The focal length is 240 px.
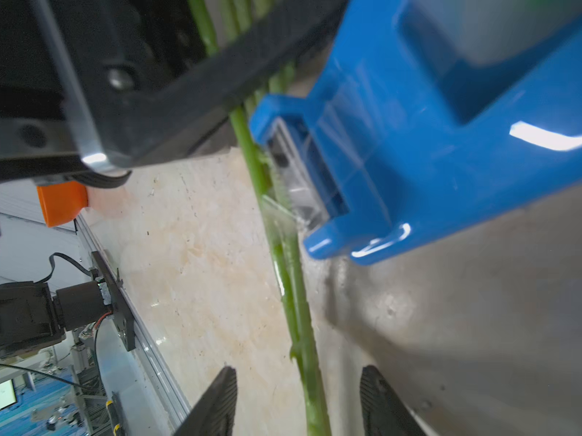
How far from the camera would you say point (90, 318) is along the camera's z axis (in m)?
0.387

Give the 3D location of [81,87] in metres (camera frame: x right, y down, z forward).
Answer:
(-0.053, -0.031, 0.065)

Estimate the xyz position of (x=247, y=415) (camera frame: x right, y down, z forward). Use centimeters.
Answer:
(-3.1, 13.2, 17.3)

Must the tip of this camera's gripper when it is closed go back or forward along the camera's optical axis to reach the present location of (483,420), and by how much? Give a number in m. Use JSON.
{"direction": "back", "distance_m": 0.024}

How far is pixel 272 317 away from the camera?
136 mm

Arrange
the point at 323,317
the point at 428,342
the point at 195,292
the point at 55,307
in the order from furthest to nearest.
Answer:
the point at 55,307 → the point at 195,292 → the point at 323,317 → the point at 428,342

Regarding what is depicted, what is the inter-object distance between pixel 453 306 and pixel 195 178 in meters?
0.161

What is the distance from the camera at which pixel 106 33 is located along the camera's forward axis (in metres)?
0.066

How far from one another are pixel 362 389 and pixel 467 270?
5.4cm

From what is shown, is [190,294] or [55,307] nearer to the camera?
[190,294]

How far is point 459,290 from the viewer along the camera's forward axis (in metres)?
0.070

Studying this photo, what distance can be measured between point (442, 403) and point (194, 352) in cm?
21.3

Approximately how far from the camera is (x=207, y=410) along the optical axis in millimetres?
69

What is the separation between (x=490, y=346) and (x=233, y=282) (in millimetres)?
132

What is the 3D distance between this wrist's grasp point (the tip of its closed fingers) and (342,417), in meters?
0.041

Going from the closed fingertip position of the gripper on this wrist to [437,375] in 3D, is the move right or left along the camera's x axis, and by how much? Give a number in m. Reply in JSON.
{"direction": "right", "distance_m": 0.044}

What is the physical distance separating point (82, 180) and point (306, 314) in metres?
0.108

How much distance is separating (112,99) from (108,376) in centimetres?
80.0

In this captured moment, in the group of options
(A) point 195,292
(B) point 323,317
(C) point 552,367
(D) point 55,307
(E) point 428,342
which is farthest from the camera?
(D) point 55,307

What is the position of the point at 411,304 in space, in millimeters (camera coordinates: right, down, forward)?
(41, 27, 81)

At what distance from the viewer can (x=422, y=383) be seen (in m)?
0.081

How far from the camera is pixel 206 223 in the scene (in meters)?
0.172

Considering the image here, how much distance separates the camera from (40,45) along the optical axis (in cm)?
6.4

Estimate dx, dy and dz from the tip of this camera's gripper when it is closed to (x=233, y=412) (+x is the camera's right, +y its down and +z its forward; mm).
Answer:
(-25, 13, -6)

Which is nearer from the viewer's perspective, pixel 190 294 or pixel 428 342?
pixel 428 342

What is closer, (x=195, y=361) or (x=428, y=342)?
(x=428, y=342)

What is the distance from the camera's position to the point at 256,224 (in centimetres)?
13.3
